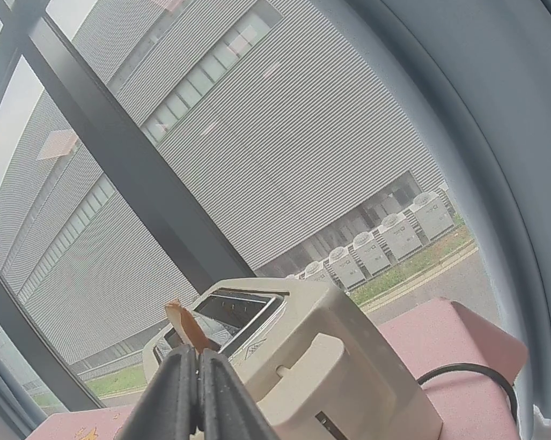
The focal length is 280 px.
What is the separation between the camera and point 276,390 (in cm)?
11.8

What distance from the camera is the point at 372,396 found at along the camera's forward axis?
148 mm

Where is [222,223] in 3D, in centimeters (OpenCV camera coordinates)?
(-12.4, 0.8, 65.4)

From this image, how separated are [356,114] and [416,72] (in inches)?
6.92

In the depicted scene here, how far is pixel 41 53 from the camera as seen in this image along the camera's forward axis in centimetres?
51.6

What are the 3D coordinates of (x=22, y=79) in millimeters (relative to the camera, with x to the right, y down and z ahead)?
(-814, -483, 615)

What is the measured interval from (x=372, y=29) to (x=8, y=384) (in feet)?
8.730

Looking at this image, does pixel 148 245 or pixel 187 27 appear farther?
pixel 148 245

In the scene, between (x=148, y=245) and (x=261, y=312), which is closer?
(x=261, y=312)

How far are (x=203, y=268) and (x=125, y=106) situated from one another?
1.439 ft

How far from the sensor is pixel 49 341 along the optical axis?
118.9cm

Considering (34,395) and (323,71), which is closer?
(323,71)

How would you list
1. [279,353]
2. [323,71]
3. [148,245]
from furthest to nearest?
[148,245], [323,71], [279,353]

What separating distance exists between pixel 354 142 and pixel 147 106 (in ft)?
1.490

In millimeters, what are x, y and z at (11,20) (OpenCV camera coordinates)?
(-789, -652, 500)

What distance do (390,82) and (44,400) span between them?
2.658 m

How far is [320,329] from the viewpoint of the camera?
141 mm

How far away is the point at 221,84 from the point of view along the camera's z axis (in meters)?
0.535

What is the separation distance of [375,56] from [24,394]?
103.95 inches

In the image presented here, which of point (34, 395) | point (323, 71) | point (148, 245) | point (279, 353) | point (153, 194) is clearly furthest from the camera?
point (34, 395)

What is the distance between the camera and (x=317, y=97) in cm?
51.3

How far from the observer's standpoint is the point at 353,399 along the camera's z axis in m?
0.142

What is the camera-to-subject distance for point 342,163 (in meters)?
0.553
